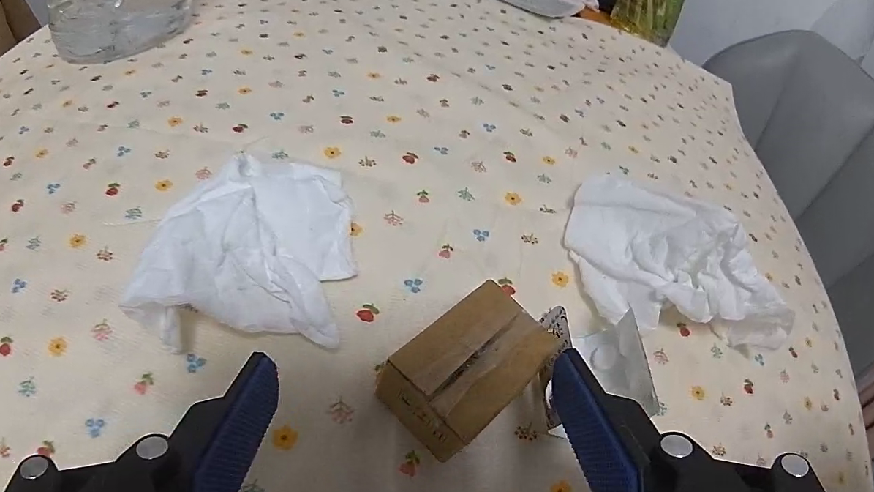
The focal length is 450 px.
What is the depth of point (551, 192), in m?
0.22
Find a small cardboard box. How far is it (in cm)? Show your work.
Pixel: (475, 358)
Opposite edges: (427, 328), (504, 406)
Size in the image = √((504 - 427)² + (406 - 328)²) = 110 px
Real size ≈ 3.1 cm
Distance from the camera = focal length × real size / size in the image = 450 × 3.1 / 110 = 12.7 cm
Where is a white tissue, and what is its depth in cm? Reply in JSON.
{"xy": [248, 245], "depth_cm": 14.4}
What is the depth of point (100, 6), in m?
0.22
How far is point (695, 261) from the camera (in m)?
0.16
